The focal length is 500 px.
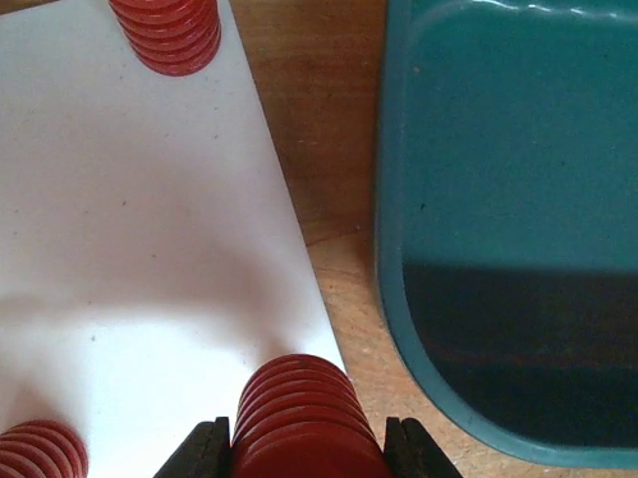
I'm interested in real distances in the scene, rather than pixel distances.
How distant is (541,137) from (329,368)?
0.130 m

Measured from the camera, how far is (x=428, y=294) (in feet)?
0.585

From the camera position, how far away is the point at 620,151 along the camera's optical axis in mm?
192

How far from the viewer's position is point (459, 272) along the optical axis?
0.181 metres

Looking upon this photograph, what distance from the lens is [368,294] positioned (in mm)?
180

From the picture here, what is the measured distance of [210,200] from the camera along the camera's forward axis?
0.532 feet

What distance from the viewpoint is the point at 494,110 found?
7.38 inches

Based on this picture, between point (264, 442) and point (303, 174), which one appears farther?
point (303, 174)

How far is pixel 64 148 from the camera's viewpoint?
6.23 inches

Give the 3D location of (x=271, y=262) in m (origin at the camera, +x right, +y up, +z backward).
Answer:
(-0.015, -0.008, -0.162)

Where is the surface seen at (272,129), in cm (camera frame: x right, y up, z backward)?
(-1.7, 3.9, -18.2)

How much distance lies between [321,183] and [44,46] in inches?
3.96

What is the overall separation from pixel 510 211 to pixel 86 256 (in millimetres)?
148

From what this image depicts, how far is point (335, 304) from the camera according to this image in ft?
0.586

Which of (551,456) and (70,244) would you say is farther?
(70,244)

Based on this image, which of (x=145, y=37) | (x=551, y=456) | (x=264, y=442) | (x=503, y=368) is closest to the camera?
(x=264, y=442)

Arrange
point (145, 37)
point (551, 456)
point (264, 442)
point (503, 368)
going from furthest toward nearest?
point (503, 368), point (145, 37), point (551, 456), point (264, 442)

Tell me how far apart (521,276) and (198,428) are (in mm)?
139

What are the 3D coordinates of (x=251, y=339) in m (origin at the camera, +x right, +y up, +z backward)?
(-0.022, -0.033, -0.160)

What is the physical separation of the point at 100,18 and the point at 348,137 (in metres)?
0.091

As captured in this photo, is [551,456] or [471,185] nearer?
[551,456]

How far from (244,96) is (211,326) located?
0.249 feet

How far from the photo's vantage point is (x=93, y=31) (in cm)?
16.2
